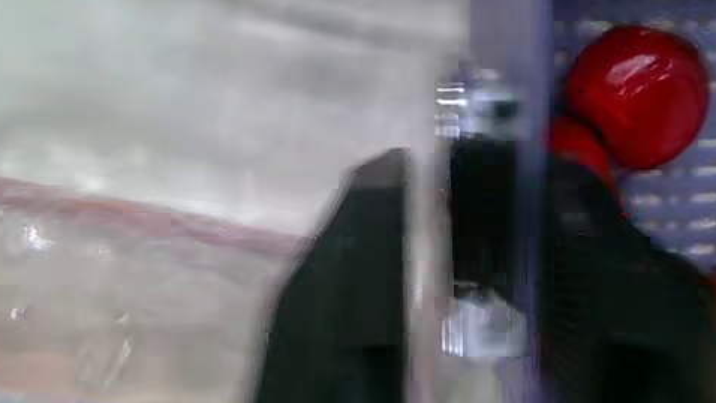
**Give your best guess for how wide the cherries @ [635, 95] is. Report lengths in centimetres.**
2.6 centimetres.

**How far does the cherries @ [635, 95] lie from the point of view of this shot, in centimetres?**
11.6 centimetres.

